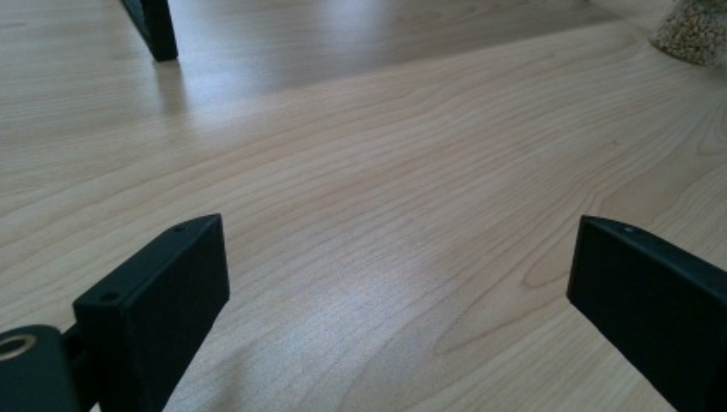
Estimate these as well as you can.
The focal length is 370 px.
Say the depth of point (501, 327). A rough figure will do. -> 15 cm or so.
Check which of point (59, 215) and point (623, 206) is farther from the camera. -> Point (623, 206) is the more distant one.
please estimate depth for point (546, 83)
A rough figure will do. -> The camera is 29 cm from point (546, 83).
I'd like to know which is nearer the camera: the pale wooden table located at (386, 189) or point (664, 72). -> The pale wooden table located at (386, 189) is nearer the lens.
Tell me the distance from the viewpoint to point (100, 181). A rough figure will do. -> Its depth is about 17 cm.
